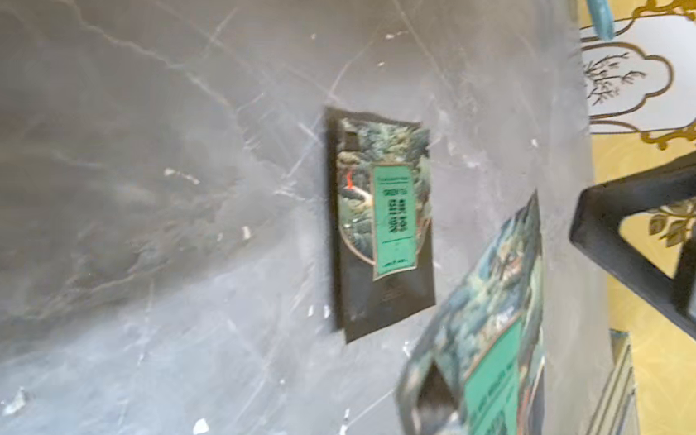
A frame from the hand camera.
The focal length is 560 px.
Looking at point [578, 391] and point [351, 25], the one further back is point [578, 391].
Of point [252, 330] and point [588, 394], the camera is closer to point [252, 330].
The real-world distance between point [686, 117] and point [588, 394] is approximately 31.5 cm.
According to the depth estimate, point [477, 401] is 10.1 cm from the camera.
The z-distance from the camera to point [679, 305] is 11.7 cm.
